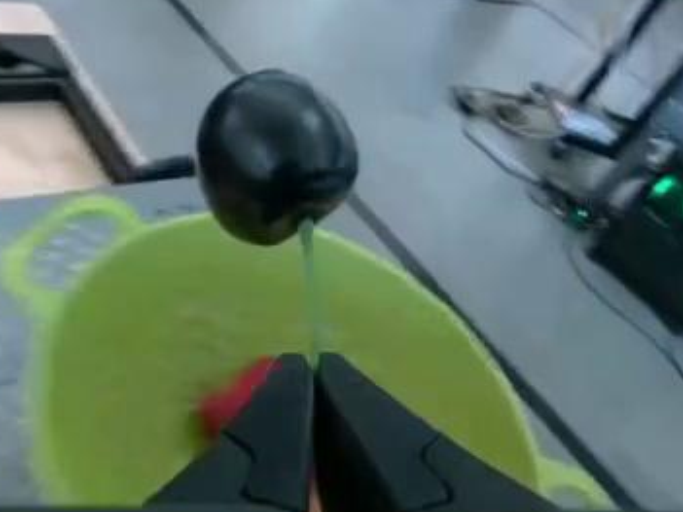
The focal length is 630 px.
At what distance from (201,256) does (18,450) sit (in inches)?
3.60

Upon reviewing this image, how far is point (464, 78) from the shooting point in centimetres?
357.1

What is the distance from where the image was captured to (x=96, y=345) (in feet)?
0.627

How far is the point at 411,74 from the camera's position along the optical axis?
333.5 cm

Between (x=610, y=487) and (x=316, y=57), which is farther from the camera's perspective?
(x=316, y=57)

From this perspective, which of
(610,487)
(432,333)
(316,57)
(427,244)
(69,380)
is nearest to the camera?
(69,380)

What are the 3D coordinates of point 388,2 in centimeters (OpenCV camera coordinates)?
(27.1, -155.2, 401.6)

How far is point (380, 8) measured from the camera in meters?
3.863

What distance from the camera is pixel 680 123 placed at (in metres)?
2.807

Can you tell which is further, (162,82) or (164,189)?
(162,82)

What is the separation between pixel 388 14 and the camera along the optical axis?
152.24 inches

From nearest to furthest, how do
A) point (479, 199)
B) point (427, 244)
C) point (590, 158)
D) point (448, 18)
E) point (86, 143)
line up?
1. point (86, 143)
2. point (427, 244)
3. point (479, 199)
4. point (590, 158)
5. point (448, 18)

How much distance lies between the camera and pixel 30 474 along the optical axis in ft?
0.650

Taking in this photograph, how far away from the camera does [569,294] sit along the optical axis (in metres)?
2.433

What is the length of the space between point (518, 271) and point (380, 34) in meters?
1.782

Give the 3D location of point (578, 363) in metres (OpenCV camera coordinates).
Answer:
(0.747, 0.344, 2.143)

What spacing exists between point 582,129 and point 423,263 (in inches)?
61.38

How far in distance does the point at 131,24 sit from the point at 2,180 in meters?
2.342

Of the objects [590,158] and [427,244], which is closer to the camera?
[427,244]

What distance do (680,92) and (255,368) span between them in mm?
3229

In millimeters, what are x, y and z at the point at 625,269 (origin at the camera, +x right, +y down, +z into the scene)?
(1110, 56, 2692)

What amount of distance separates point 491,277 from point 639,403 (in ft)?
1.951

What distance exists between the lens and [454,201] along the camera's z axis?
2578 millimetres
